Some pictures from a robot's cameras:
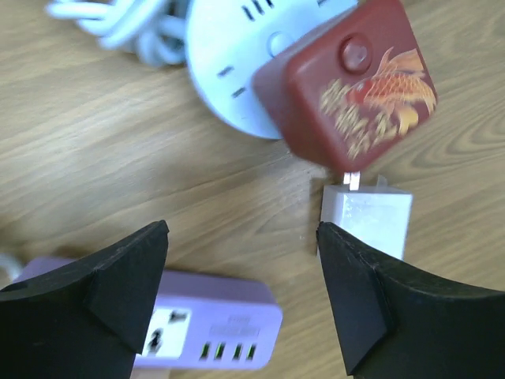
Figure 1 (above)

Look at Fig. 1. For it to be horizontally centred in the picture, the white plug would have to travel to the left.
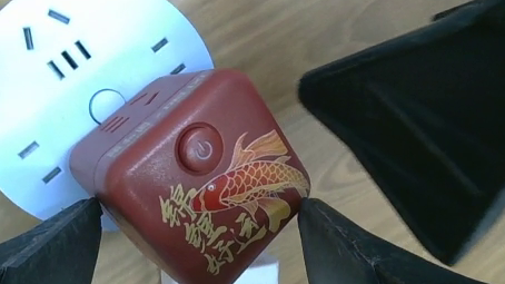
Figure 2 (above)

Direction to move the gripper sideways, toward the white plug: left.
